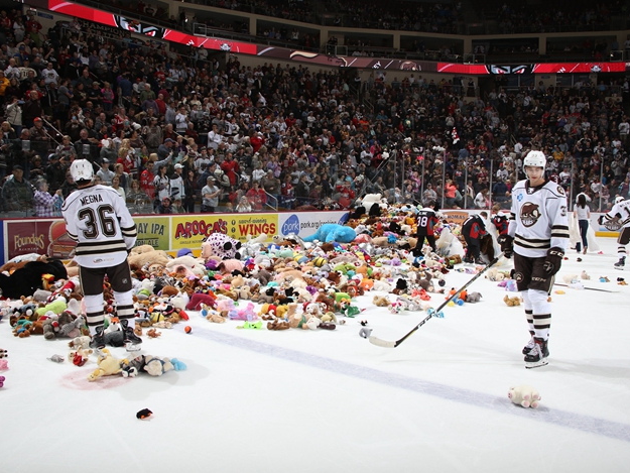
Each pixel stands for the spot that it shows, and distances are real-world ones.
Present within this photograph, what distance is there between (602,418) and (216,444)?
2.49 metres

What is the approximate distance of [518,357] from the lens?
492 cm

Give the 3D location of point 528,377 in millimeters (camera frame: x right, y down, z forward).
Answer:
(1710, 1129, 4366)

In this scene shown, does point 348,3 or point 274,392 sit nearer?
point 274,392

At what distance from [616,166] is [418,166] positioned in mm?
6057

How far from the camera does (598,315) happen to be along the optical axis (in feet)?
22.0

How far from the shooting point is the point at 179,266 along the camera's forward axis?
8052 millimetres

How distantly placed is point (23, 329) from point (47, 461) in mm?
2999

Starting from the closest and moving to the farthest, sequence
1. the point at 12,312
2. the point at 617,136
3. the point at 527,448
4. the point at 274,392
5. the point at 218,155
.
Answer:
the point at 527,448 < the point at 274,392 < the point at 12,312 < the point at 218,155 < the point at 617,136

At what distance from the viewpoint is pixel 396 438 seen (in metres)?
3.24

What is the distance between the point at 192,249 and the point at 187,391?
716 cm

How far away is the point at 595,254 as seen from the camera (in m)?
13.0

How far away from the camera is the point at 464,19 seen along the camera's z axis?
31.9 metres

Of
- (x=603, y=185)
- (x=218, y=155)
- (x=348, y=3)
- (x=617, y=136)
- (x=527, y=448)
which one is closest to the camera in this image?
(x=527, y=448)

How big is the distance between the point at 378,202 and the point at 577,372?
10.9 metres

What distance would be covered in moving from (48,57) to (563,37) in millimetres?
27705

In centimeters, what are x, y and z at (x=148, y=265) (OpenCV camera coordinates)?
(-252, 44, 834)

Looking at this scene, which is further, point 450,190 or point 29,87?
point 450,190

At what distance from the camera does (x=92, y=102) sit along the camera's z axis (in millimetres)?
13298

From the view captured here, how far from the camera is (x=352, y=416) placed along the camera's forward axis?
3.55 m

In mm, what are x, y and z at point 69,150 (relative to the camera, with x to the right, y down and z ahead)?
(-4120, -1436, 9222)

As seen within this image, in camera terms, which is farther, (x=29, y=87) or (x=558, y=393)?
(x=29, y=87)

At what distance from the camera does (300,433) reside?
329 centimetres
